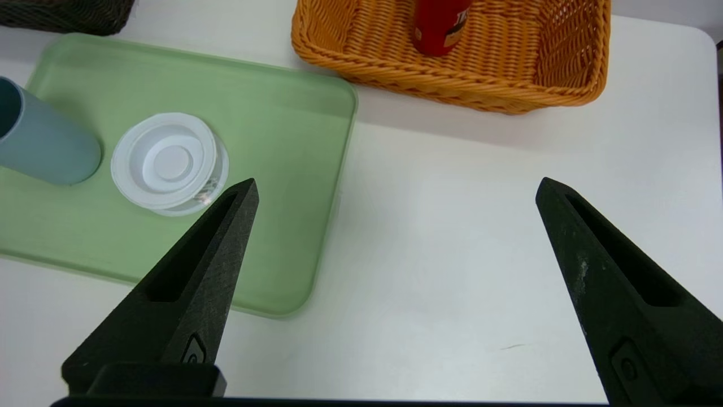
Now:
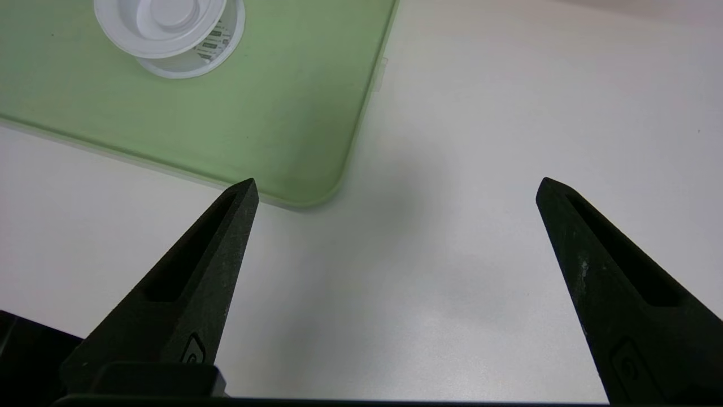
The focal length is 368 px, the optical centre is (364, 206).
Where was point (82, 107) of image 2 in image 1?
[98, 244]
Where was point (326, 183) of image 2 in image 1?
[300, 295]
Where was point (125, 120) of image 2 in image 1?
[135, 253]
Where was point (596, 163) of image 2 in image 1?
[504, 262]
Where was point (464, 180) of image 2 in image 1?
[407, 284]
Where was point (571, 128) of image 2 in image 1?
[483, 236]
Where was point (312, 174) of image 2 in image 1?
[289, 288]
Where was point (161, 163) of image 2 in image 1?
hidden
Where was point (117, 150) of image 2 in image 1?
[129, 279]
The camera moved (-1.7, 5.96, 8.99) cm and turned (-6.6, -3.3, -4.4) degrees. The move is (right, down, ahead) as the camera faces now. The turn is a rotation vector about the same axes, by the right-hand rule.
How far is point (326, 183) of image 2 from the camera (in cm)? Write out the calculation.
In image 1: (300, 295)
Lens distortion: small
Corrected for the turn = (300, 295) rotated by (6.6, 3.3, 4.4) degrees = (318, 246)
Parallax in y = 246 − 183 = 63 px
Pixels from centre = 246 − 206 = 40 px
Depth = (focal length × move down − pixels from centre × move ahead) ÷ parallax = (368 × 5.96 − 40 × 8.99) ÷ 63 = (2193.28 − 359.6) ÷ 63 = 1833.68 ÷ 63 = 29.1 cm
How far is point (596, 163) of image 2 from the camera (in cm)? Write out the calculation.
In image 1: (504, 262)
Lens distortion: small
Corrected for the turn = (504, 262) rotated by (6.6, 3.3, 4.4) degrees = (524, 231)
Parallax in x = 524 − 596 = -72 px
Pixels from centre = 524 − 364 = 160 px
Depth = (focal length × move right − pixels from centre × move ahead) ÷ parallax = (368 × (-1.7) − 160 × 8.99) ÷ (-72) = (-625.6 − 1438.4) ÷ (-72) = -2064 ÷ (-72) = 28.7 cm
